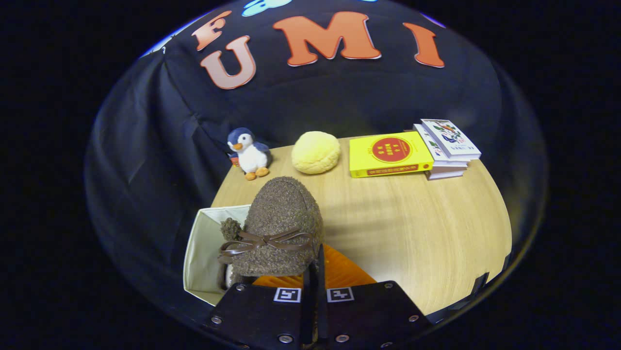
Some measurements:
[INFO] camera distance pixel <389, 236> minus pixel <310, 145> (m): -0.15
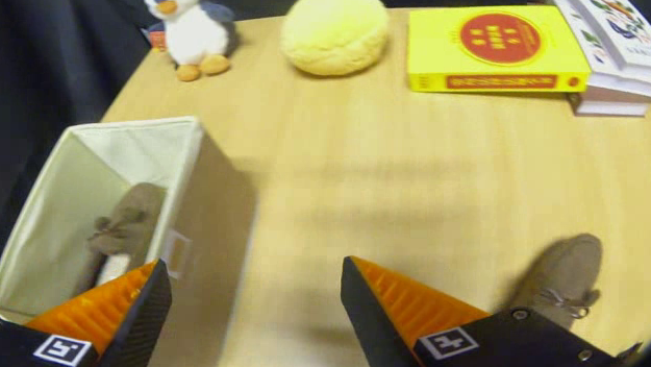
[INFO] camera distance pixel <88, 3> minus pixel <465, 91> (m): 0.22
